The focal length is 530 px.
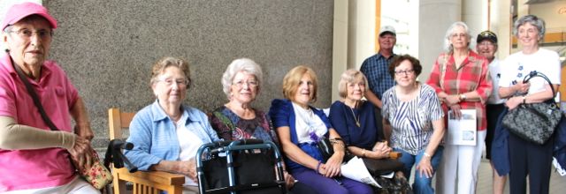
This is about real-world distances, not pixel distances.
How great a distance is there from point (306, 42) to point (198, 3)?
1.46 m

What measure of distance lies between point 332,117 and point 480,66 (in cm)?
143

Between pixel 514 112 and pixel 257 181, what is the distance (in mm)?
2510

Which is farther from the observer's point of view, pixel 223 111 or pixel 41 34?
pixel 223 111

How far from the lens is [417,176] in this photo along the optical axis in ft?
14.8

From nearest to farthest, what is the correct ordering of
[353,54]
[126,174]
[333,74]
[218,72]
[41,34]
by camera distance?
[41,34] → [126,174] → [218,72] → [333,74] → [353,54]

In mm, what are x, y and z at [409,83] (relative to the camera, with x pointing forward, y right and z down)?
(4520, 1070, -116)

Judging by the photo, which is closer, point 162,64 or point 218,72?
point 162,64

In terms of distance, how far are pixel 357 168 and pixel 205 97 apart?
141cm

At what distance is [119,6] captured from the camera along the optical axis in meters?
3.79

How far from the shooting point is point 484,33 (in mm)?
5586

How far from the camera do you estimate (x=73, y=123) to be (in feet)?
11.6

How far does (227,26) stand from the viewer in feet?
15.0

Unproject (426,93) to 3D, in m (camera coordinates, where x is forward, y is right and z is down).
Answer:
(4.51, 1.22, -0.03)

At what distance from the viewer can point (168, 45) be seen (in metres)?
4.12

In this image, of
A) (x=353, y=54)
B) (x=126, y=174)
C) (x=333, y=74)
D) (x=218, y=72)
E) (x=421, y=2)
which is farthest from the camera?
(x=421, y=2)

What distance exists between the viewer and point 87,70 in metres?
3.63

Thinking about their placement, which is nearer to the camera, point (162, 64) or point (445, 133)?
point (162, 64)

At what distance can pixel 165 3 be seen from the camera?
4.09m

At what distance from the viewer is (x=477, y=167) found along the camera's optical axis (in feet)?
15.9

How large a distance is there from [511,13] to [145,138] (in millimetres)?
11331

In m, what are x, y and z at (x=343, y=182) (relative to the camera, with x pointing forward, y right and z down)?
(4.00, 0.46, 0.65)

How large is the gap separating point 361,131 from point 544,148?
155 centimetres
